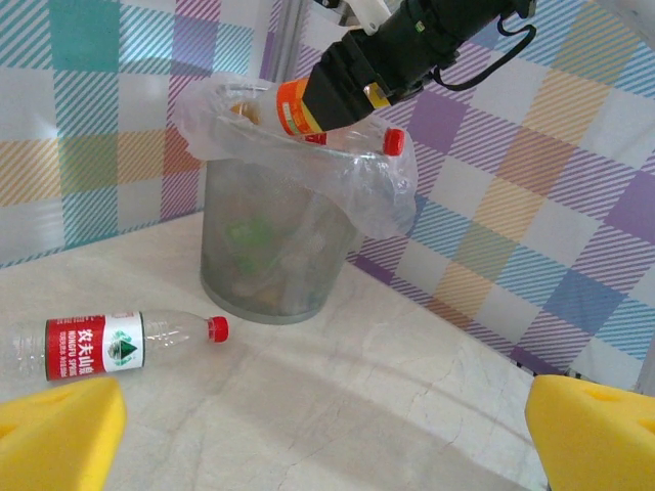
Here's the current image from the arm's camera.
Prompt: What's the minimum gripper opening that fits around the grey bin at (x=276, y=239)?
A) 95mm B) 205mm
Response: B

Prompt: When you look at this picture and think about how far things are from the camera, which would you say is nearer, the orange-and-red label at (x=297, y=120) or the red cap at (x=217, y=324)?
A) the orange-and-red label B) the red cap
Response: A

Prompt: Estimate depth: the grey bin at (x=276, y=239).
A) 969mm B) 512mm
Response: B

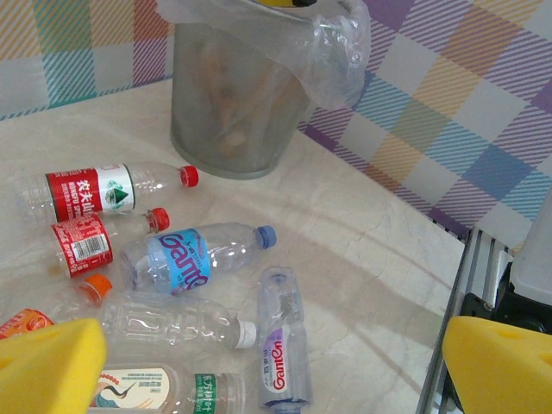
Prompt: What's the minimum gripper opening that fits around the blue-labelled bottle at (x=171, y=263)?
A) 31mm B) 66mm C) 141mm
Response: B

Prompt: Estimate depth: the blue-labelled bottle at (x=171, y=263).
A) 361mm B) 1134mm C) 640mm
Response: A

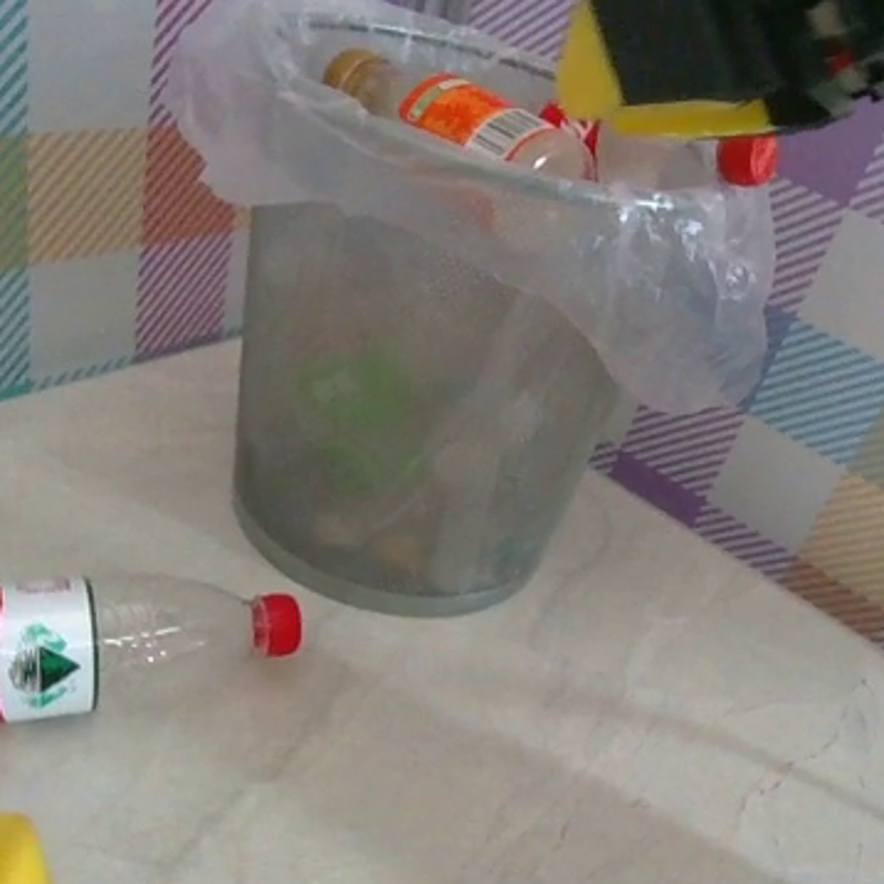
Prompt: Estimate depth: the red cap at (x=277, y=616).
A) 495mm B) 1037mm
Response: A

